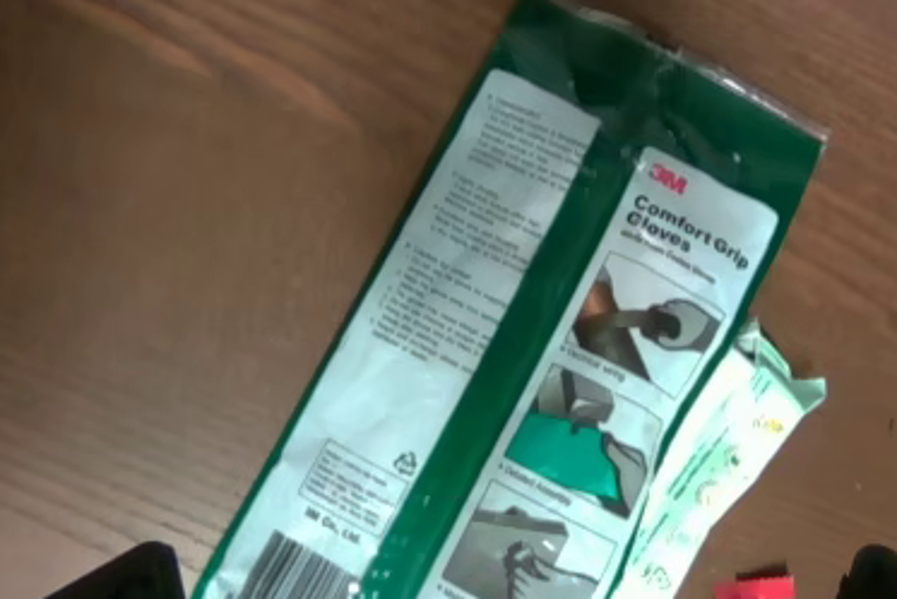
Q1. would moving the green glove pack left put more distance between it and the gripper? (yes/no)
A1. Yes

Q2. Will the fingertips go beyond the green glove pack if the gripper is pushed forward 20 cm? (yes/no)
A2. Yes

